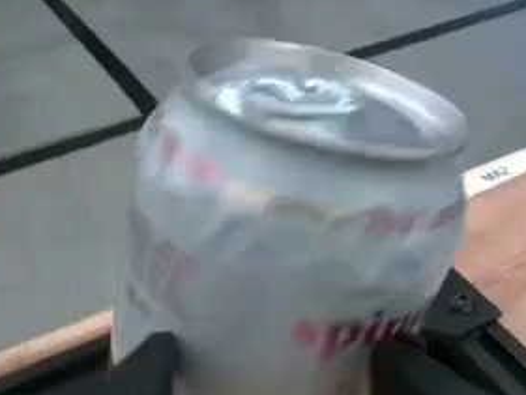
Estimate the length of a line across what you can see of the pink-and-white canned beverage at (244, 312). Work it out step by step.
Actual size ≈ 5.0 cm
Endpoints: (123, 298), (400, 332)
Size in the image = √((400 - 123)² + (332 - 298)²) = 279 px
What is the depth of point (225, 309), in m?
0.100
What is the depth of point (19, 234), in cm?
143.1
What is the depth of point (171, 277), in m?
0.102
